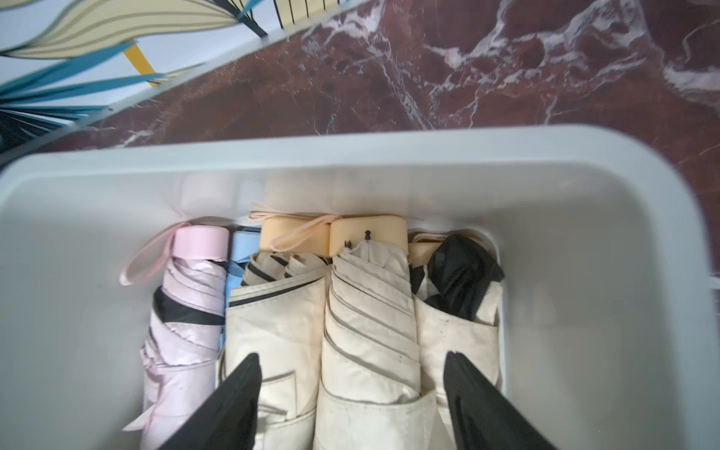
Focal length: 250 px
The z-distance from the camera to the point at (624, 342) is 3.1 inches.
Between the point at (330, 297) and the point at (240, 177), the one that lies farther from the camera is the point at (330, 297).
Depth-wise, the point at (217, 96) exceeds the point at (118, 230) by 4.8 inches.
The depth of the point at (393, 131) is 9.7 inches.
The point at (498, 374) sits 6.3 inches from the camera.
